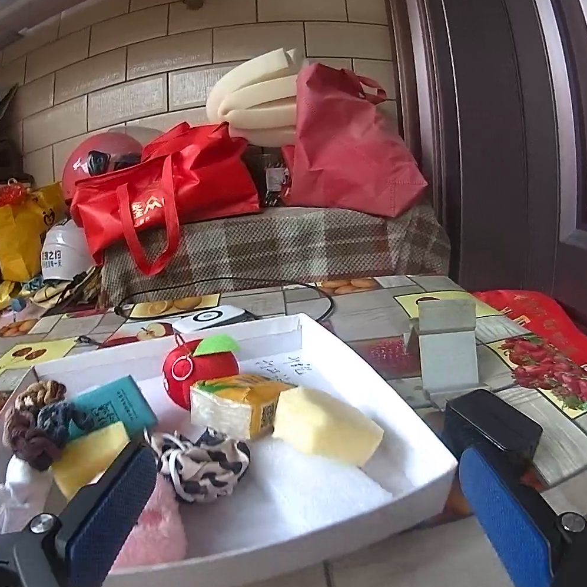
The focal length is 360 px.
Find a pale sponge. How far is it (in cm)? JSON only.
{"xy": [319, 425], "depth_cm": 19.6}
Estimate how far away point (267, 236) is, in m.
0.674
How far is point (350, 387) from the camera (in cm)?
28.9
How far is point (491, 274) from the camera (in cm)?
70.1
